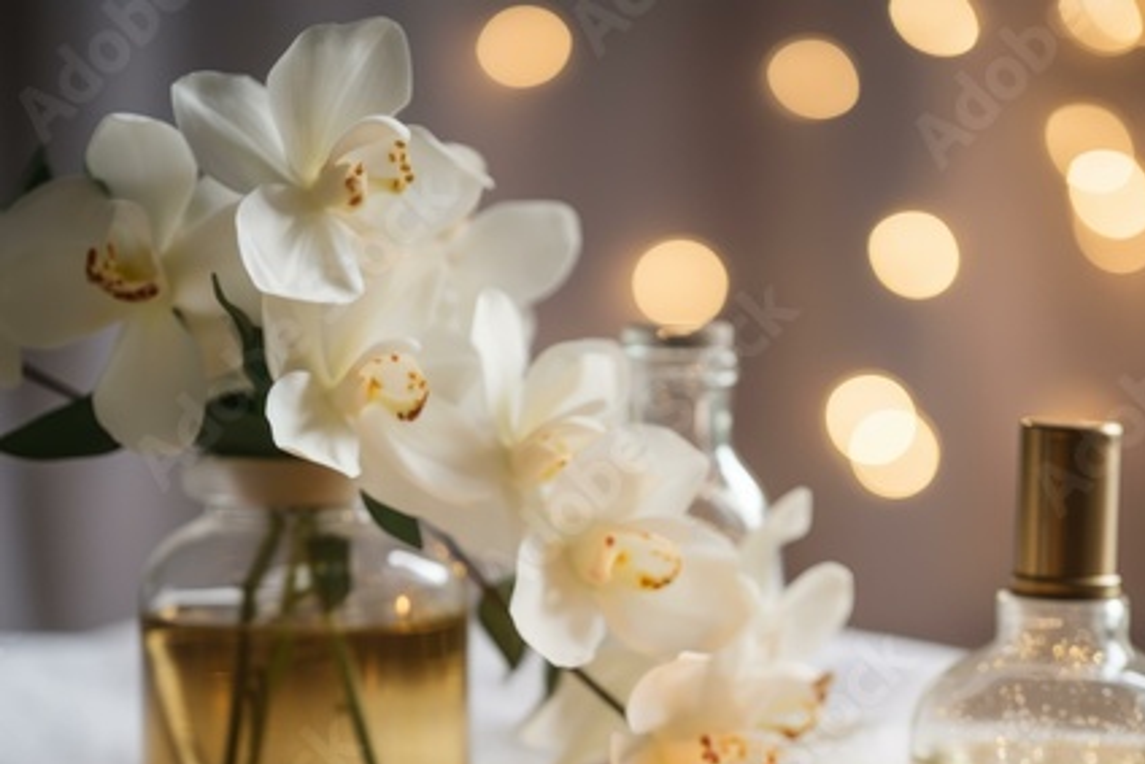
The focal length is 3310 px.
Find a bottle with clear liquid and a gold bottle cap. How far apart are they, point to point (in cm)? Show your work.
Bottle with clear liquid: at (1070, 727), depth ≈ 106.3 cm
Gold bottle cap: at (1068, 508), depth ≈ 102.3 cm
Offset across the image ≈ 6.8 cm
Depth offset = 106.3 - 102.3 = 4.0 cm
Distance = √(offset across the image² + depth offset²) = √(6.8² + 4.0²) = 7.9 cm
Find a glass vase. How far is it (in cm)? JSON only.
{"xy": [298, 665], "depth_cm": 110.4}
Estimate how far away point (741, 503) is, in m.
1.191
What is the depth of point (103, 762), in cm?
125.8
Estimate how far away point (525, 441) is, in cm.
103.9
